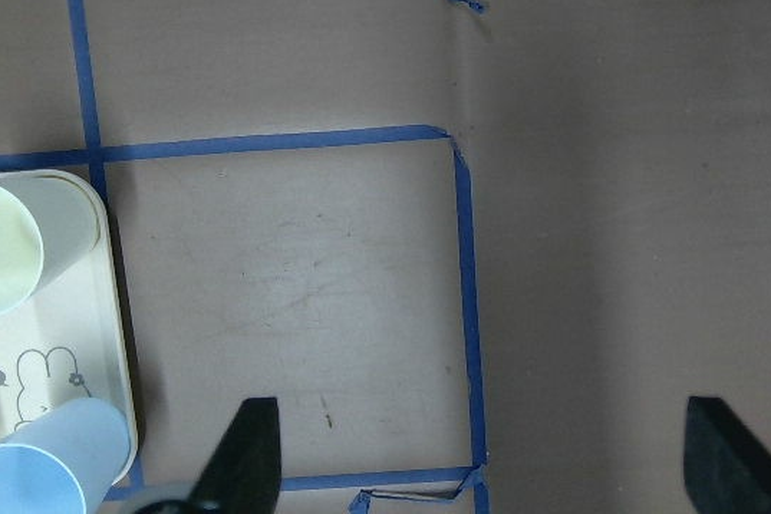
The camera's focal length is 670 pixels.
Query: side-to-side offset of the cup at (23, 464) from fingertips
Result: 28.1 centimetres left
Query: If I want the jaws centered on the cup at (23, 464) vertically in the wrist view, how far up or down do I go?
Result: 16.0 centimetres down
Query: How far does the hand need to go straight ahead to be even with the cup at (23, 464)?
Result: approximately 24.8 centimetres
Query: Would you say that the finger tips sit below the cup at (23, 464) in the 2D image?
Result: no
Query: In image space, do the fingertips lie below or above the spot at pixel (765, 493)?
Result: above
